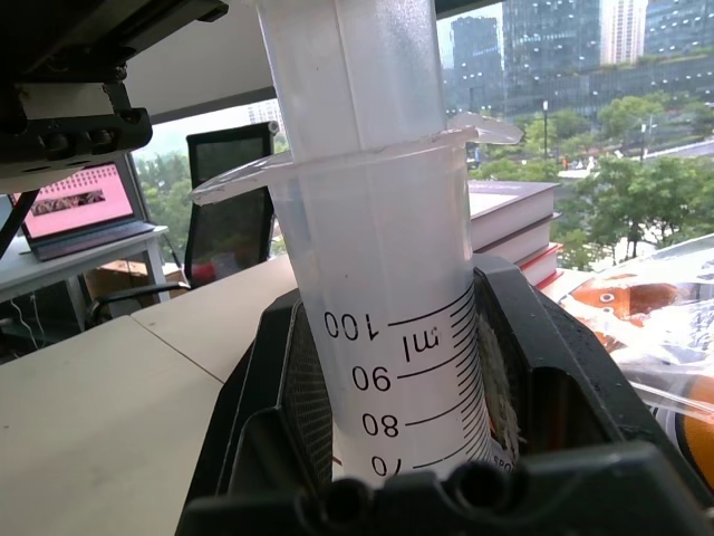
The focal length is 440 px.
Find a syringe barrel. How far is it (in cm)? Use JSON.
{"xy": [375, 228], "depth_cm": 6.9}
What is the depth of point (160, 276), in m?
1.327
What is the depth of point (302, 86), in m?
0.067
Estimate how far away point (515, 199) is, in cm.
41.1
